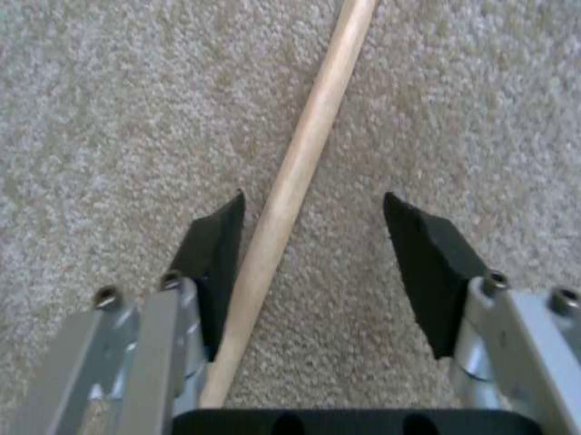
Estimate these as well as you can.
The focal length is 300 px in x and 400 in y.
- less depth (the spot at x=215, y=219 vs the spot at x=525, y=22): the spot at x=215, y=219
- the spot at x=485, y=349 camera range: 7.4 cm
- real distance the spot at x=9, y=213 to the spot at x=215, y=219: 14.0 cm
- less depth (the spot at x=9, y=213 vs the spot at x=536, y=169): the spot at x=536, y=169
